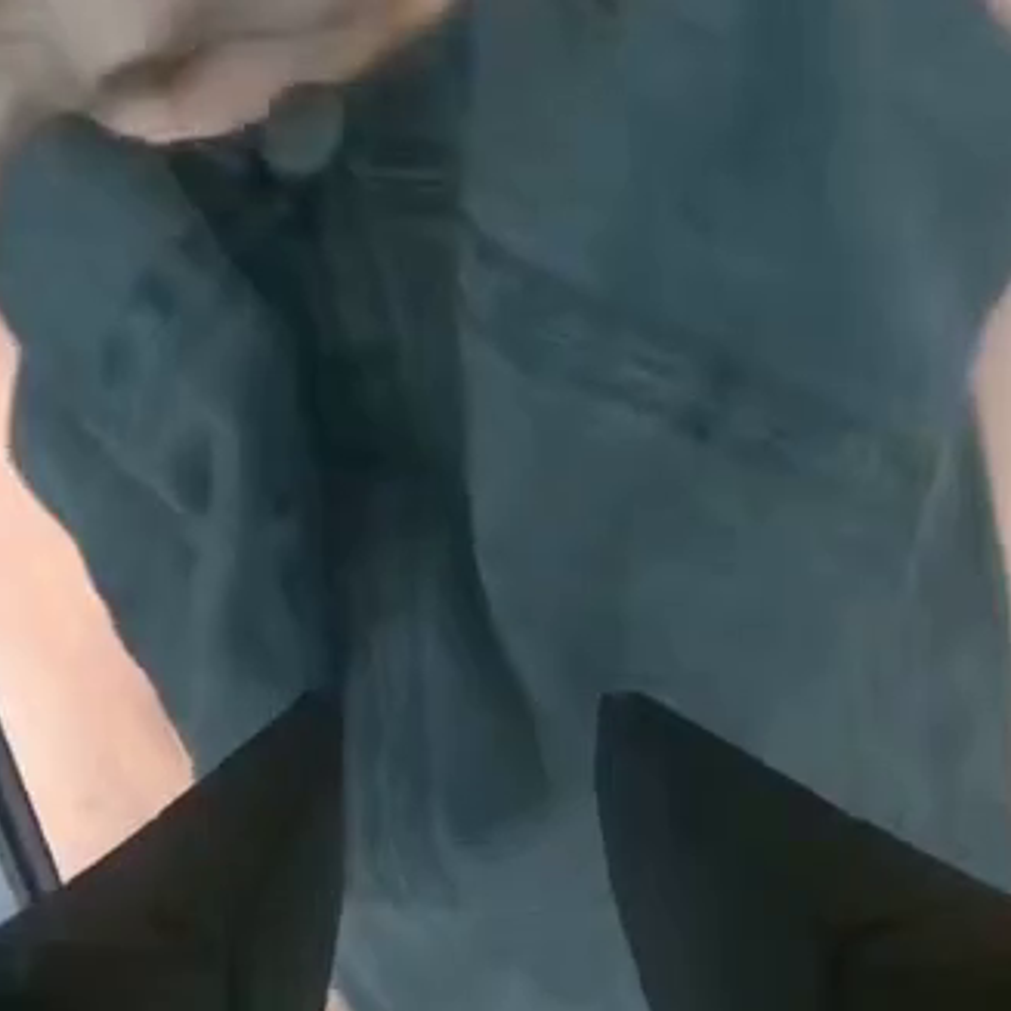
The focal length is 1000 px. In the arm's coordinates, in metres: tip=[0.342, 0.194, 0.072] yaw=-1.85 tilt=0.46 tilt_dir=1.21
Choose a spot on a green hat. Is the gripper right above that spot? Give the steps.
Green hat: at (644, 403)
Going straight down, the gripper lands at: (620, 565)
Error right in the picture ≈ 0.001 m
Error up in the picture ≈ 0.025 m
Picture right, in the arm's axes = (cos(yaw), sin(yaw)) = (cos(-1.85), sin(-1.85)) = (-0.276, -0.961)
Picture up, in the arm's axes = (-sin(yaw), cos(yaw)) = (0.961, -0.276)
Move = error right · picture right + error up · picture up = 0.001 · (-0.276, -0.961) + 0.025 · (0.961, -0.276) = (0.024, -0.008) m
Target = tip + move = (0.342, 0.194) + (0.024, -0.008) = (0.366, 0.186) m
Distance to move = √(0.024² + (-0.008)²) = 0.025 m
Lined up (within 0.02 m)? 0.025 ≥ 0.02, so no
